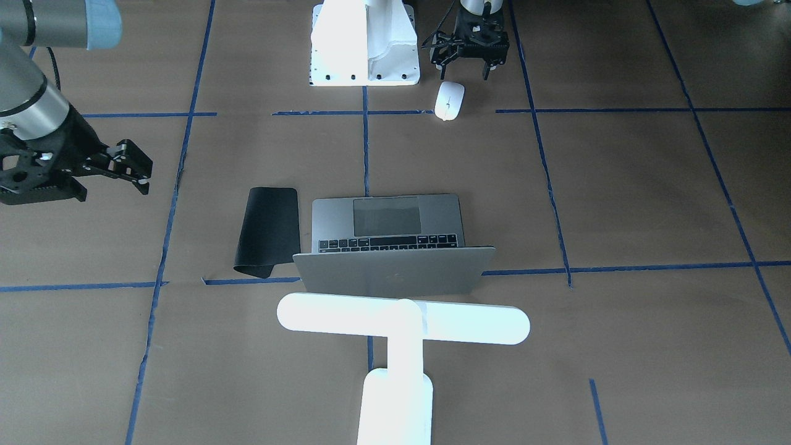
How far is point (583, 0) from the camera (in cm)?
119.0
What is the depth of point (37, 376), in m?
0.735
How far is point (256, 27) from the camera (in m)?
1.087
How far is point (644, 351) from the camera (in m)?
0.800
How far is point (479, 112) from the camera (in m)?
1.013
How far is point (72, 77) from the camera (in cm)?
100.6
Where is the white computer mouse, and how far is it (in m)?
(450, 95), 1.001 m
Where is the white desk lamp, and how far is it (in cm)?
(397, 403), 42.1 cm
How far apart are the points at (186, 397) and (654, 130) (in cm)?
114.3
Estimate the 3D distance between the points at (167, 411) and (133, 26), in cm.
93.0
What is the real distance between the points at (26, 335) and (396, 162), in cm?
76.3
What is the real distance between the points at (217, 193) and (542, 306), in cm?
69.6
